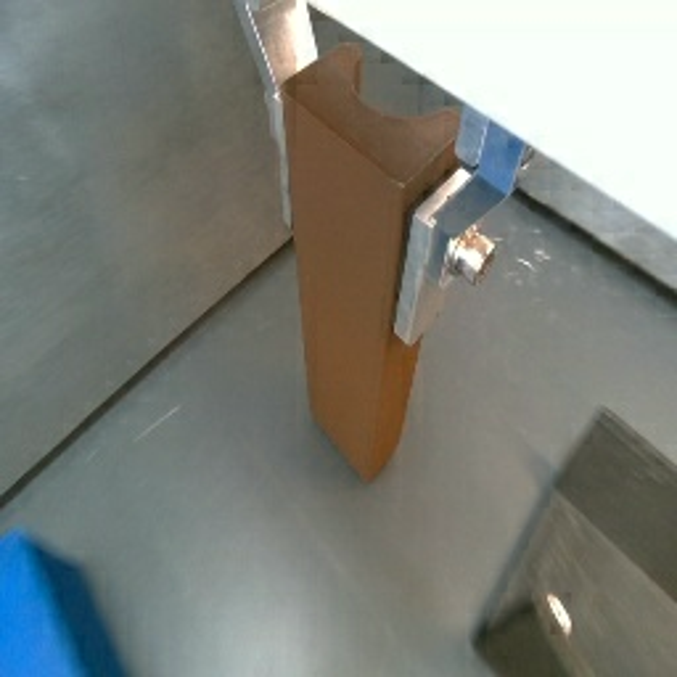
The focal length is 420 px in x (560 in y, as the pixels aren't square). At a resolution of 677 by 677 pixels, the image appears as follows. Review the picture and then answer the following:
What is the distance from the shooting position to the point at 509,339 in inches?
10.64

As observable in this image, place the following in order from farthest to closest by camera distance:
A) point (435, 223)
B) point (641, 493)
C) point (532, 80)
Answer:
point (641, 493)
point (435, 223)
point (532, 80)

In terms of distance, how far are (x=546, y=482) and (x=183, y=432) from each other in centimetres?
20.8

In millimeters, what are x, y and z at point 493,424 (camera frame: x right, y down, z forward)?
(96, 37, 244)

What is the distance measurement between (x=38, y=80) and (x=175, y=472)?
0.175 m

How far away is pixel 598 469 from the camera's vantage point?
0.682ft

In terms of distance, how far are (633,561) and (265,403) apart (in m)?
0.202

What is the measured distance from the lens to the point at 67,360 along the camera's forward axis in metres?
0.233

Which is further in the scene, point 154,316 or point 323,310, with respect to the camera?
point 154,316

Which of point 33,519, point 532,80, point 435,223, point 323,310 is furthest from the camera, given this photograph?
point 33,519

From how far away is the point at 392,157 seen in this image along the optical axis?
10.8 cm

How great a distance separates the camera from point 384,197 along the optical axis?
0.109 metres

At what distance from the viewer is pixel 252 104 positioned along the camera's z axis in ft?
0.924

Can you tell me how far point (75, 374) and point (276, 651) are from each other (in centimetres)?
16.0

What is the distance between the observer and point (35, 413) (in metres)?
0.226

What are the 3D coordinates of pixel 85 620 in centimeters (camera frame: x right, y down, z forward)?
(-10.7, 9.2, 18.0)

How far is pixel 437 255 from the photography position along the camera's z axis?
0.107m

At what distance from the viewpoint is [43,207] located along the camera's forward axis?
22.3 cm

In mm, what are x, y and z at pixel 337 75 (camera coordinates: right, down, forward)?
(2, -61, 126)

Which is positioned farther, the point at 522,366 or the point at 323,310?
the point at 522,366

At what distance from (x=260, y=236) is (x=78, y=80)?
0.123 meters

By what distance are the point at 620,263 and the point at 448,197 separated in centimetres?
26.2

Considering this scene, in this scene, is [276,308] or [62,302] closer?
[62,302]
